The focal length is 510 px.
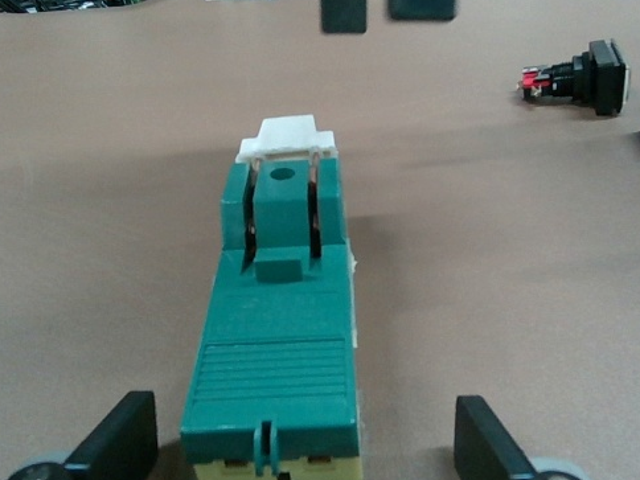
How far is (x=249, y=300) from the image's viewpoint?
0.507 feet

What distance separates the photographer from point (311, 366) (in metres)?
0.134

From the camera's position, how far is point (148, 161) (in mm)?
298

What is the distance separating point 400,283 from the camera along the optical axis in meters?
0.202

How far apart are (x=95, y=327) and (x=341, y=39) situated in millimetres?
375

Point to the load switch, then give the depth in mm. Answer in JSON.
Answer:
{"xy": [283, 329], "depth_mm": 144}

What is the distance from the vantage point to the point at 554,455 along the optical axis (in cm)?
14.1

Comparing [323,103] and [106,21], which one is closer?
[323,103]

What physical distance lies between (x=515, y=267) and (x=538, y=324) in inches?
1.23

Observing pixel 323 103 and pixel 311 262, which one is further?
pixel 323 103

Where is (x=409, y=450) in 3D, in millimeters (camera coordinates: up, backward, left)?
(-60, -146, -25)

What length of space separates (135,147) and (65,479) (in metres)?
0.241

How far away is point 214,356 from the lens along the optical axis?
0.455 feet

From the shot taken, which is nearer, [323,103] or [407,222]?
[407,222]

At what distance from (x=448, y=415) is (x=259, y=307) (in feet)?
0.215

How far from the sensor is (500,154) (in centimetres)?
28.0

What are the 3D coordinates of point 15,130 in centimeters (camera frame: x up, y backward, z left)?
(7.4, -34.7, 20.4)

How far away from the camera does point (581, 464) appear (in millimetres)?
138
